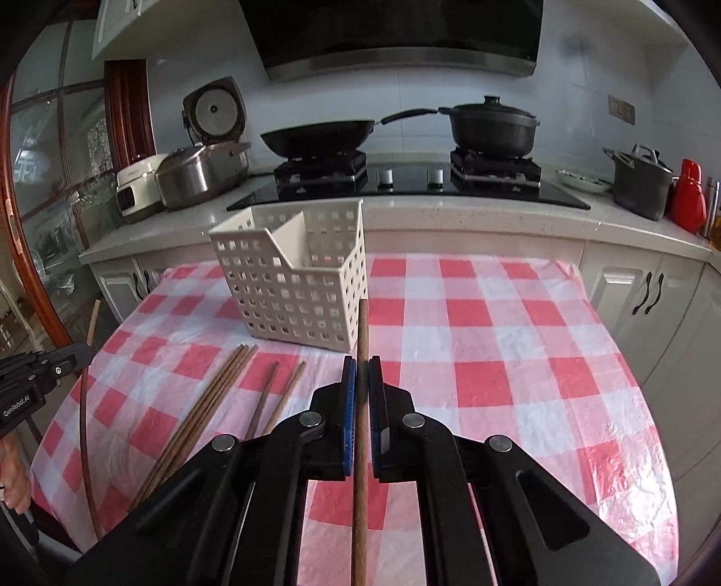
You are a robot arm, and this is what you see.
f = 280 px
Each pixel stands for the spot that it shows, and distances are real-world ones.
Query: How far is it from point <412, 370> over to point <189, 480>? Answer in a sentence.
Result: The distance of point <412, 370> from point <189, 480> is about 24.7 cm.
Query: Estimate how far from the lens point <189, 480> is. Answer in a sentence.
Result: Point <189, 480> sits 5.1 cm from the camera.
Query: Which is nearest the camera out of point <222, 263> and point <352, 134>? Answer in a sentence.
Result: Depth-wise, of point <222, 263> and point <352, 134>, the nearer is point <222, 263>.
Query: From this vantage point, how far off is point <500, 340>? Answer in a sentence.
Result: Measured from the camera, point <500, 340> is 29.5 cm away.
